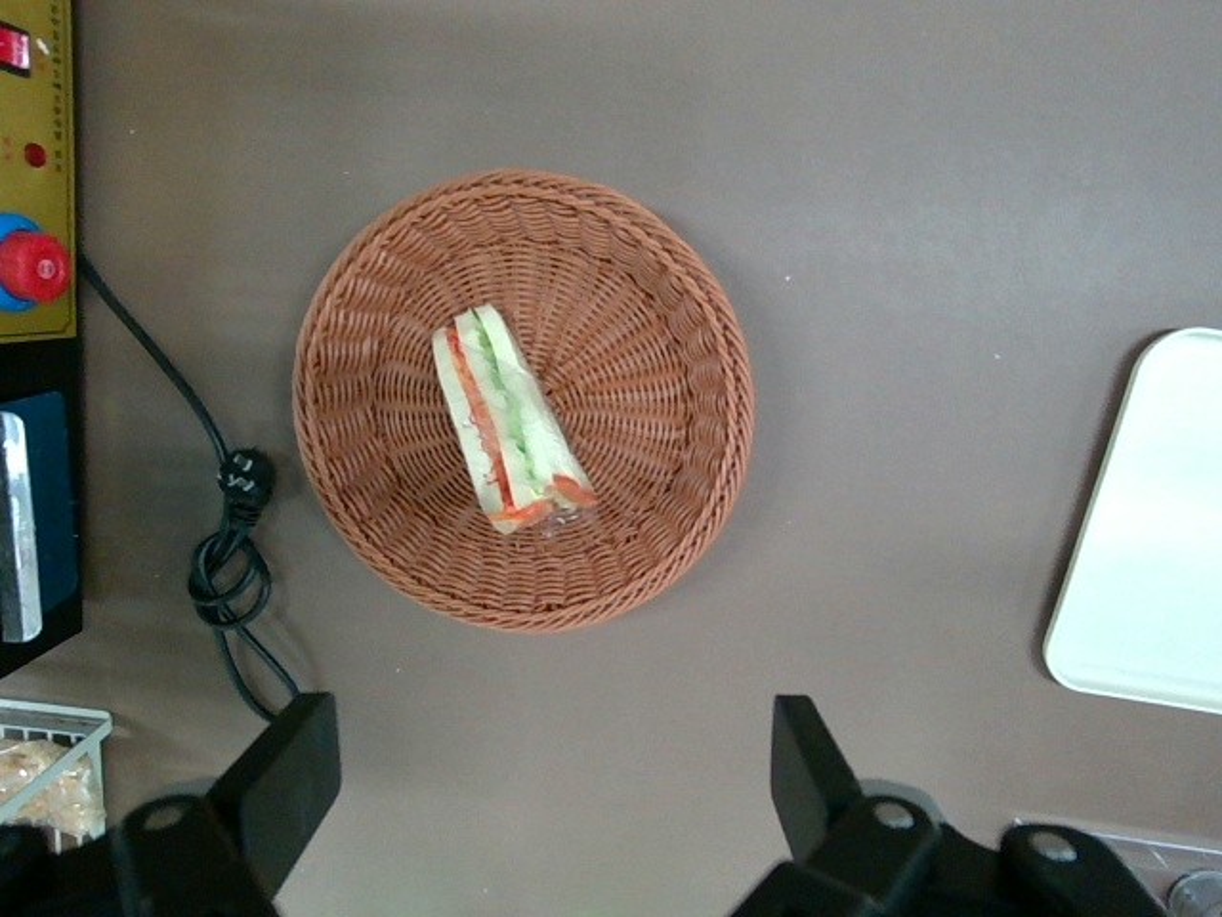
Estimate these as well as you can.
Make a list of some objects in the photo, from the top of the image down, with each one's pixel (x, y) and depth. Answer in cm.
brown wicker basket: [634, 344], 49.5 cm
yellow black machine: [41, 367], 49.3 cm
wrapped sandwich: [522, 469], 41.6 cm
black power cable: [230, 583], 56.3 cm
white plastic tray: [1138, 616], 53.0 cm
white plastic basket: [81, 732], 58.1 cm
wrapped bread: [71, 805], 59.1 cm

